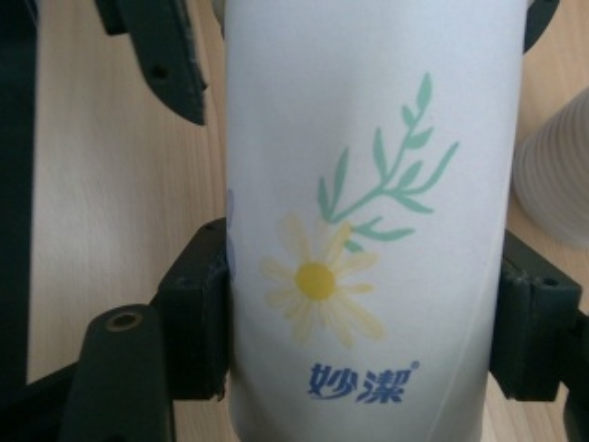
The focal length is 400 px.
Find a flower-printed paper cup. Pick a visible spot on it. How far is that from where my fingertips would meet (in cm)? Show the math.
Where the fingertips would meet: at (343, 244), depth ≈ 11.2 cm
Flower-printed paper cup: at (374, 83), depth ≈ 5.6 cm
Forward = object depth - fingertip depth = 5.6 - 11.2 = -5.6 cm
Right of the fingertips ≈ 0.0 cm
Down from the fingertips ≈ -2.6 cm
Straight-line distance = √(forward² + right² + down²) = √((-5.6)² + 0.0² + (-2.6)²) = 6.2 cm
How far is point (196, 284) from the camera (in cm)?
7.0
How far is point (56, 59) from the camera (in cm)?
21.5
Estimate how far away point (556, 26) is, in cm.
25.2
